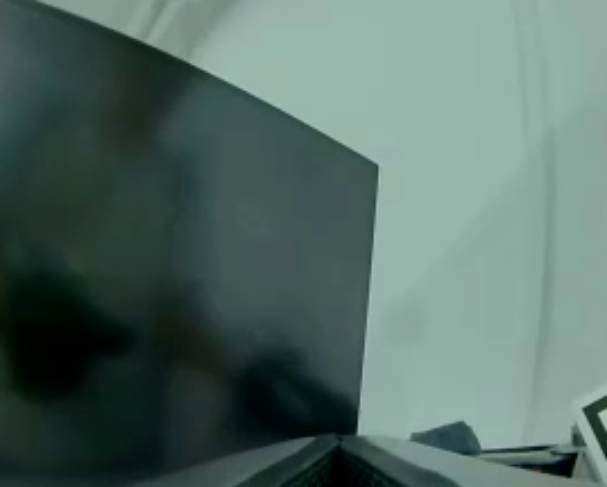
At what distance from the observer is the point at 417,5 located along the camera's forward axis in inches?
29.51

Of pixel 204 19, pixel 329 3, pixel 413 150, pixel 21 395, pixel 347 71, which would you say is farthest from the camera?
pixel 204 19

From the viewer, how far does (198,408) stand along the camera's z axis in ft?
0.65

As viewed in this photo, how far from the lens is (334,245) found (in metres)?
0.29

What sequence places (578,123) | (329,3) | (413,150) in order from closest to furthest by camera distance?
(578,123) → (413,150) → (329,3)

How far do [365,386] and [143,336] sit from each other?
51.9 cm

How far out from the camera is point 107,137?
0.18 metres

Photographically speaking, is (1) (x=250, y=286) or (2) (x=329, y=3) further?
(2) (x=329, y=3)

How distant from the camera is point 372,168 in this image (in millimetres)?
332

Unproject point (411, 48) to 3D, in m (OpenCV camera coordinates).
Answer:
(0.245, -0.465, 0.733)

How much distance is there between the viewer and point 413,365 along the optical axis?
0.54 meters

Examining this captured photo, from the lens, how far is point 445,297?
525 millimetres

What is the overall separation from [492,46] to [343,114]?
1.330 ft

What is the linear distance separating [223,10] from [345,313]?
269.7 cm

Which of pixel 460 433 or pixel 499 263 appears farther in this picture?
pixel 499 263

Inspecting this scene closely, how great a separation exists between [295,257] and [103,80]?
0.568ft

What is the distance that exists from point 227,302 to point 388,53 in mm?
815

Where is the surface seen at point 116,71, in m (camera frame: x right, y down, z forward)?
(-0.110, -0.102, 0.181)

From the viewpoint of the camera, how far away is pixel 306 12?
120.8 centimetres

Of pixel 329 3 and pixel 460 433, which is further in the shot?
pixel 329 3

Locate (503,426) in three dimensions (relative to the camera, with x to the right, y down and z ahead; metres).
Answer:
(0.279, 0.255, 0.391)

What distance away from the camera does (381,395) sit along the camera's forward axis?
57.2cm

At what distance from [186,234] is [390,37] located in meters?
0.84
